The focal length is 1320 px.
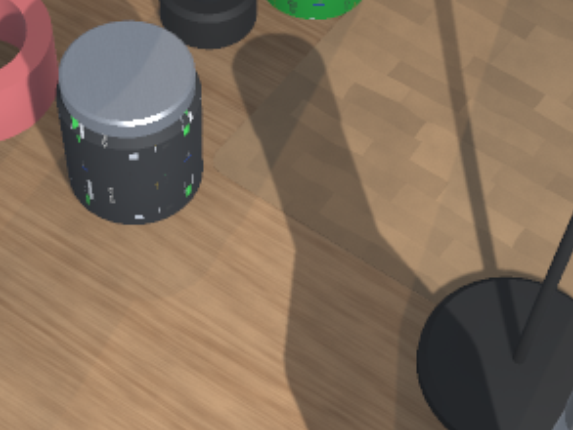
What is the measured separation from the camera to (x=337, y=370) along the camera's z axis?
0.785m

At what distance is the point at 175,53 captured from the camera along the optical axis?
779 millimetres

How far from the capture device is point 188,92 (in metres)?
0.765

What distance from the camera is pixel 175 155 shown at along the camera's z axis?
785 mm

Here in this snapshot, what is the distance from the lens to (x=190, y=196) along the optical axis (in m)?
0.837

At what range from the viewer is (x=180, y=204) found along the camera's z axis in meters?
0.832

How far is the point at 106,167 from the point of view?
2.560 feet

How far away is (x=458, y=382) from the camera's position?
76.4 cm
